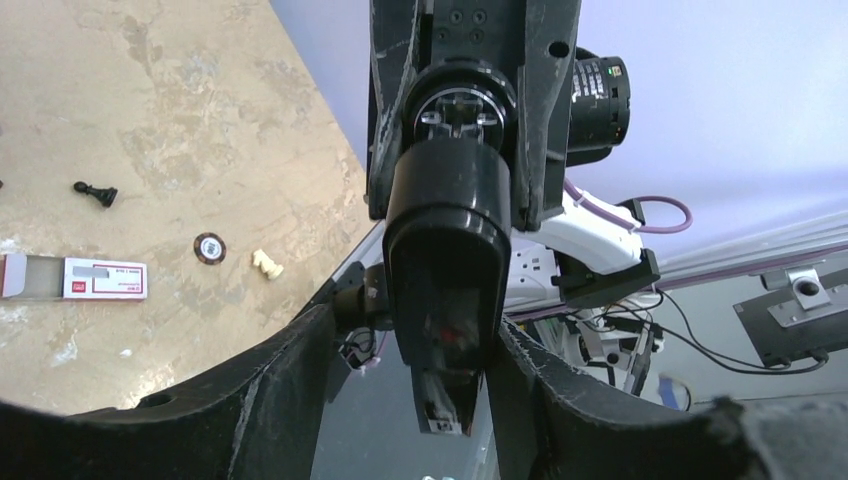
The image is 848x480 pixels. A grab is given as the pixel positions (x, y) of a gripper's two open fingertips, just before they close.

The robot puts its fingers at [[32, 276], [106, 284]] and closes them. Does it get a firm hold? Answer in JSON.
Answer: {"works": false, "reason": "finger_hits_object"}

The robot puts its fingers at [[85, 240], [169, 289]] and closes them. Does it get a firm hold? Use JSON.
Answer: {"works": false, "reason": "slips"}

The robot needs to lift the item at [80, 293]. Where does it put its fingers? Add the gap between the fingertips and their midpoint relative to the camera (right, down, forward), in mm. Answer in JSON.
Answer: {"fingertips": [[101, 311], [103, 253]], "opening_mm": 57, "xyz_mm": [-314, 37, 406]}

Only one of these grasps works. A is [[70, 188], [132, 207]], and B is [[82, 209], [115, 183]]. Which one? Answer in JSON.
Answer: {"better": "B", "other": "slips"}

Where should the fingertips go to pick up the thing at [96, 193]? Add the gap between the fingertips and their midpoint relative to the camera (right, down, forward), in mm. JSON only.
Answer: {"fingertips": [[84, 206], [109, 182]], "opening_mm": 37, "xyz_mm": [-331, -49, 421]}

